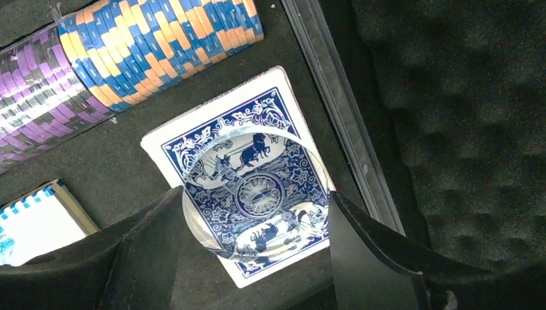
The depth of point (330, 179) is 16.5 centimetres.
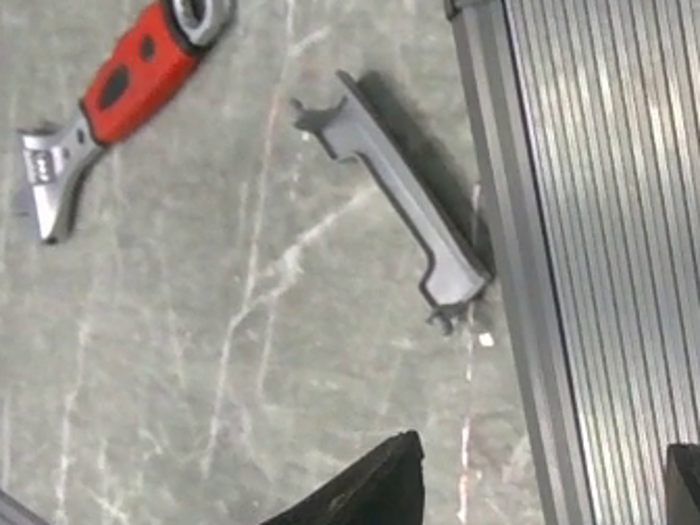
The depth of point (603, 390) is 19.9 centimetres.
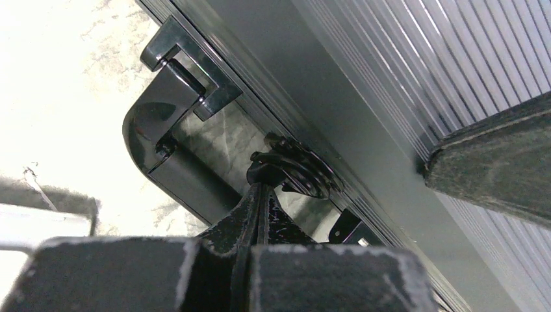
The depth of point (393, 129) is 7.7 centimetres.
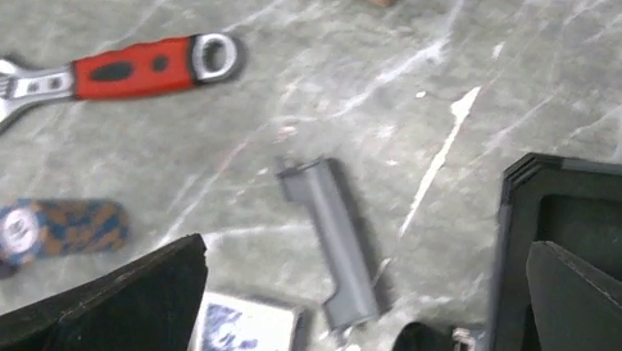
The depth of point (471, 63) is 31.8 centimetres.
